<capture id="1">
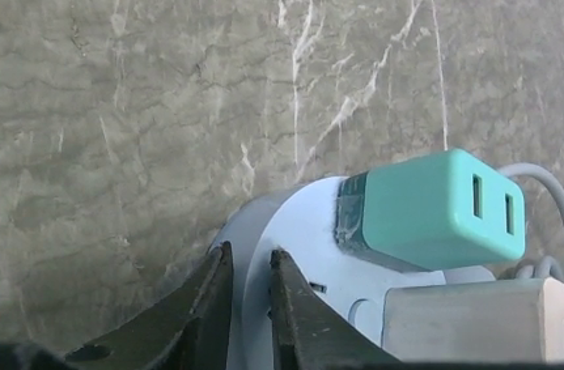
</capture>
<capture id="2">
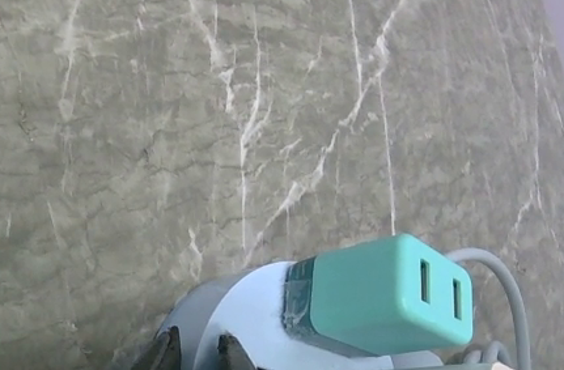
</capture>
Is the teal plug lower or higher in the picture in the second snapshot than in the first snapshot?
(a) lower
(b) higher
(a) lower
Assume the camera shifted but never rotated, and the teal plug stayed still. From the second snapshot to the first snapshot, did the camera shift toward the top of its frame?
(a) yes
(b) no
(b) no
